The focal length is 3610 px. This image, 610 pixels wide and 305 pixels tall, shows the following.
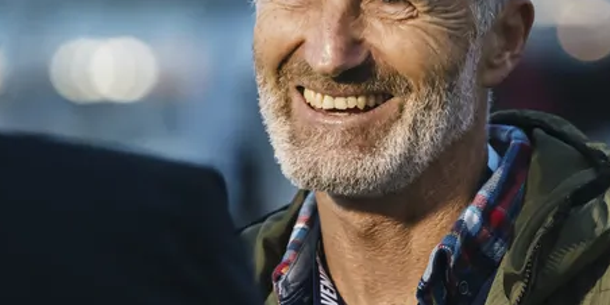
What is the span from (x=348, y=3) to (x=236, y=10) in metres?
18.7

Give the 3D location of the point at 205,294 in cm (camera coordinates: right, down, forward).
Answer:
(-7, 11, 266)

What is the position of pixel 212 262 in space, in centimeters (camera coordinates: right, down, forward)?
(-7, 8, 270)

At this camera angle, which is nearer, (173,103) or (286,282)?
(286,282)

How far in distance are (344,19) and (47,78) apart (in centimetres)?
1980

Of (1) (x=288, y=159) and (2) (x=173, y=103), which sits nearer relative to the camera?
(1) (x=288, y=159)

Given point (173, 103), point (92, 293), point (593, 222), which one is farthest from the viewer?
point (173, 103)

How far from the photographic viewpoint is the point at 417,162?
16.4ft

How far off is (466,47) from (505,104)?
48.6 feet

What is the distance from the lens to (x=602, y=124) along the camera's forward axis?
20.2m

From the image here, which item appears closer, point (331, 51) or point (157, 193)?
point (157, 193)

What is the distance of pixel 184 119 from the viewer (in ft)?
76.6

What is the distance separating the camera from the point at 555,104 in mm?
20218

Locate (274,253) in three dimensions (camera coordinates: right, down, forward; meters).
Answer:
(-0.05, 0.15, 5.43)

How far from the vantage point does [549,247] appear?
4.70 meters

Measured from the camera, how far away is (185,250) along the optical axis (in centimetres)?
269

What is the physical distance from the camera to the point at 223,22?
23.9 metres

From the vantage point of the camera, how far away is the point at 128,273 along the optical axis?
2.63m

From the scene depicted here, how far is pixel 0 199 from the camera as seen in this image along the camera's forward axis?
104 inches

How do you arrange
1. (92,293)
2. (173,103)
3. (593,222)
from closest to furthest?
1. (92,293)
2. (593,222)
3. (173,103)

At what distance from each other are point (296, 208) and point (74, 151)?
2.79 meters

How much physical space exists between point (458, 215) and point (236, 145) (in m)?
16.0

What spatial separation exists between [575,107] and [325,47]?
608 inches
